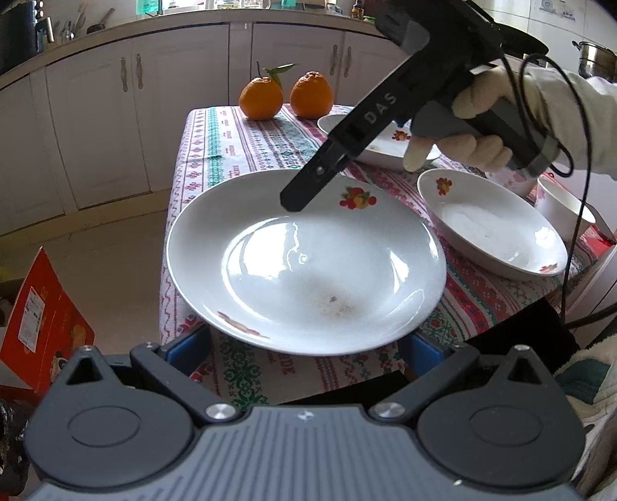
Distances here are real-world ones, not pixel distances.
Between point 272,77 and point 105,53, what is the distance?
0.792m

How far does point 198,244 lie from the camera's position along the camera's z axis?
0.607ft

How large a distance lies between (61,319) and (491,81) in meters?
0.882

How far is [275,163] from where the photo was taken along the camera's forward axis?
1.081ft

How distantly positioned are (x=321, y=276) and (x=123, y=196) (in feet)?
3.947

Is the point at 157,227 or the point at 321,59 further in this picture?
the point at 157,227

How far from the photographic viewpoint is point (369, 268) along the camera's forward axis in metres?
0.200

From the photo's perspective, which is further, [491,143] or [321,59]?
[321,59]

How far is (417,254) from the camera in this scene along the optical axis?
0.629ft

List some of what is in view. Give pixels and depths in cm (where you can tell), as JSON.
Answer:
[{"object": "red box", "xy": [42, 320]}, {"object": "patterned tablecloth", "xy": [239, 147], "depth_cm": 36.2}, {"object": "white bowl", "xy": [563, 212]}]

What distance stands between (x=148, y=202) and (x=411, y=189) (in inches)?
45.47

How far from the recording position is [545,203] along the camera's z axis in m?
0.277

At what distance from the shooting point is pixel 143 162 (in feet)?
3.259

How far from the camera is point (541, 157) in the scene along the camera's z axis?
15.3cm

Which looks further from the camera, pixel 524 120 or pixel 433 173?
pixel 433 173

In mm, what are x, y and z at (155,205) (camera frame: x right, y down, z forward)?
(-667, -241, 1142)

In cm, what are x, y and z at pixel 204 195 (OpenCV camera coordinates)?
(-7.7, -4.9, 20.5)

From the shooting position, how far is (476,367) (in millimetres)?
79
